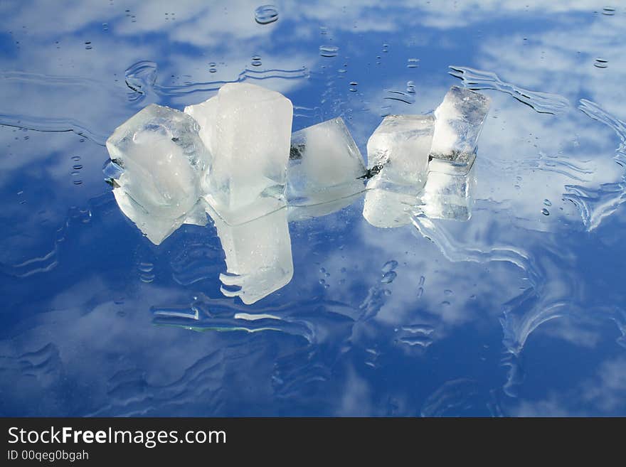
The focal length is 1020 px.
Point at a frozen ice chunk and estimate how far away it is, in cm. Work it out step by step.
Location: (245, 150)
Opposite edges: (245, 83), (245, 221)
Size in pixels = 221 - 83 = 138 px
Real size ≈ 4.5 cm
Distance from the camera = focal length · real size / size in pixels = 1020 · 4.5 / 138 = 33.3 cm
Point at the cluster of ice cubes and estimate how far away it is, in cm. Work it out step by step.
Location: (284, 174)
Opposite edges: (111, 183), (472, 160)
Size in pixels = √((472 - 111)² + (183 - 160)²) = 362 px
Real size ≈ 11.9 cm
Distance from the camera = focal length · real size / size in pixels = 1020 · 11.9 / 362 = 33.5 cm
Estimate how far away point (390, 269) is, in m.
0.316
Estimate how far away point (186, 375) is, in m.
0.289
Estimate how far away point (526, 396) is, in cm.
28.9
